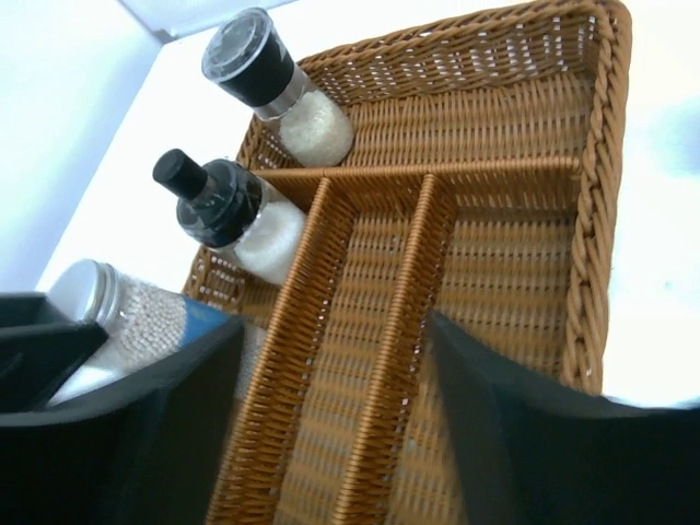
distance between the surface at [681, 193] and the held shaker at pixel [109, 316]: 33.1 cm
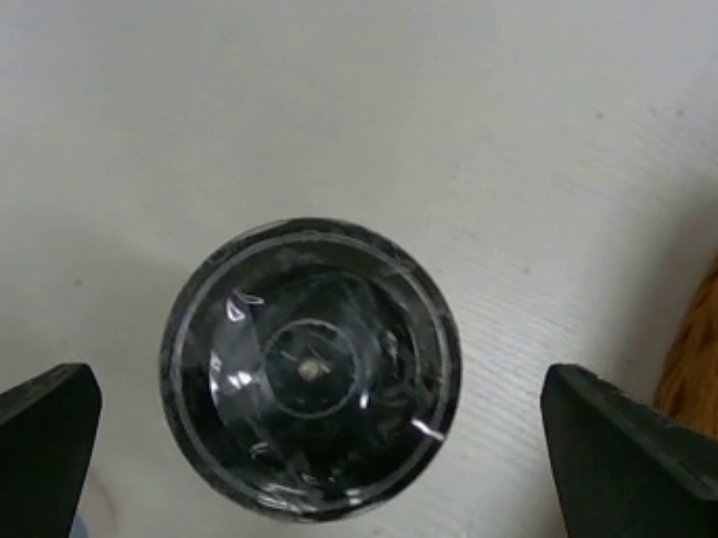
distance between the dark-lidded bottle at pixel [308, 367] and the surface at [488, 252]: 15.7 cm
